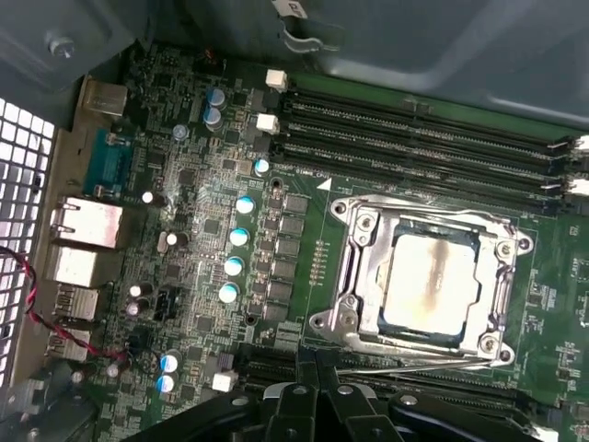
[INFO] pixel column 576, row 356 or pixel column 58, row 224 farther away: pixel column 576, row 356
[INFO] lens-to-cpu at column 431, row 285 distance: 0.173 m
[INFO] pixel column 537, row 17 range from camera: 0.118 m
[INFO] spatial distance pixel column 252, row 363 to pixel column 354, row 276: 0.064 m
